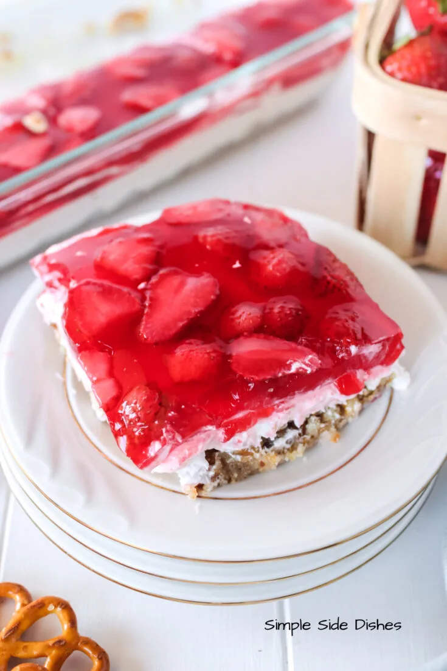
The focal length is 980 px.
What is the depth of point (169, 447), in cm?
28.6
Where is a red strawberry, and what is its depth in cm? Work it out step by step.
Pixel: (270, 357)
Endpoints: (231, 355), (320, 361)
Apparent size = √((320 - 231)² + (361 - 355)²) = 89 px
True size ≈ 2.7 cm
Depth = focal length · true size / apparent size = 980 · 2.7 / 89 = 29.7 cm
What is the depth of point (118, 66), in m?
0.46
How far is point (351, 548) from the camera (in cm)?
28.6
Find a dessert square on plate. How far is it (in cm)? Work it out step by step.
Pixel: (216, 339)
Endpoints: (42, 296), (401, 382)
Apparent size = √((401 - 42)² + (382 - 296)²) = 369 px
True size ≈ 11.5 cm
Depth = focal length · true size / apparent size = 980 · 11.5 / 369 = 30.5 cm
